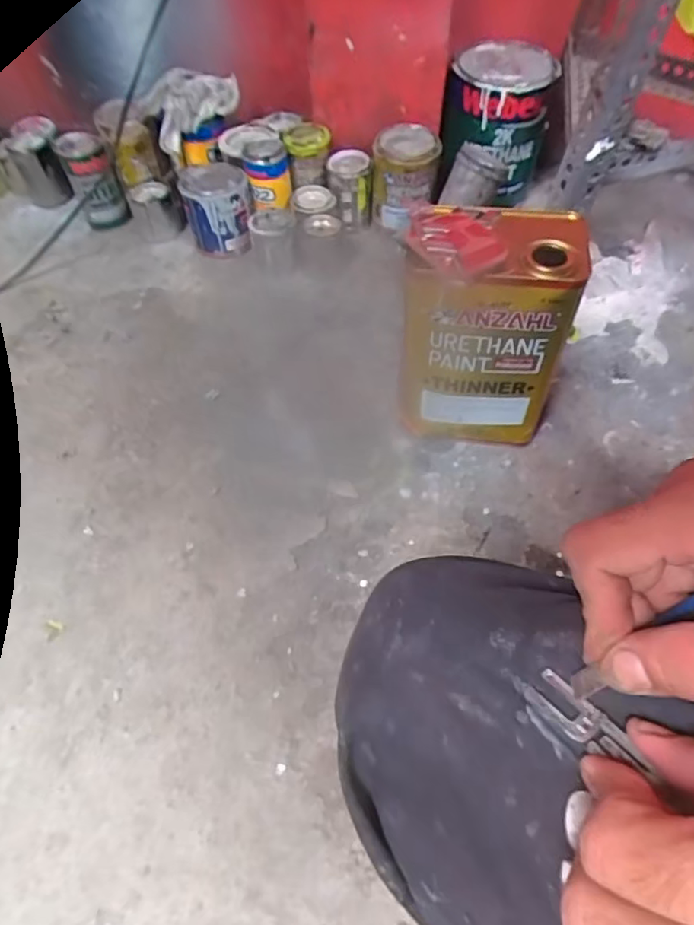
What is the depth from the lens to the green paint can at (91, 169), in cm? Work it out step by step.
Edges: (70, 131), (114, 228)
Physical span across the view ≈ 18.7 cm
Span in the image = √((114 - 70)² + (228 - 131)²) = 107 px
Focal length ≈ 570 px
Distance = focal length × physical span / span in the image = 570 × 18.7 / 107 = 99.6 cm
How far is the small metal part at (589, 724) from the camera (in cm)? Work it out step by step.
Edges: (536, 686), (649, 779)
Physical span across the view ≈ 5.6 cm
Span in the image = √((649 - 536)² + (779 - 686)²) = 146 px
Distance = focal length × physical span / span in the image = 570 × 5.6 / 146 = 21.9 cm
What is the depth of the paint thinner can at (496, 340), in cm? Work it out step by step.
Edges: (495, 208), (495, 444)
Physical span across the view ≈ 26.4 cm
Span in the image = 444 - 208 = 236 px
Distance = focal length × physical span / span in the image = 570 × 26.4 / 236 = 63.8 cm
